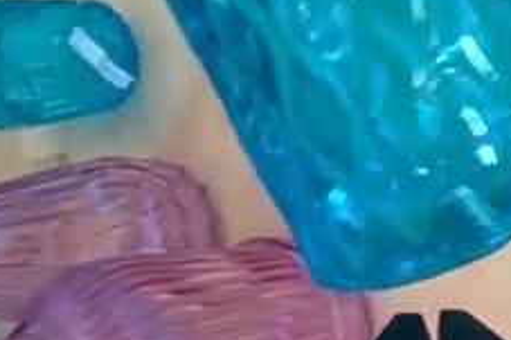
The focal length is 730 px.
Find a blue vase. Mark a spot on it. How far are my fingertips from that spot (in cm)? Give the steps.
Where the fingertips would meet: pixel (431, 339), depth: about 10.9 cm
Blue vase: pixel (39, 59), depth: about 34.4 cm
Forward = object depth - fingertip depth = 34.4 - 10.9 = 23.5 cm
Right of the fingertips: about -16.3 cm
Down from the fingertips: about -9.2 cm
Total distance = sqrt(forward^2 + right^2 + down^2) = sqrt(23.5^2 + (-16.3)^2 + (-9.2)^2) = 30.0 cm
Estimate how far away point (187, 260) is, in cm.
21.6
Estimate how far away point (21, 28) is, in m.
0.345
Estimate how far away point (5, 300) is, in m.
0.236
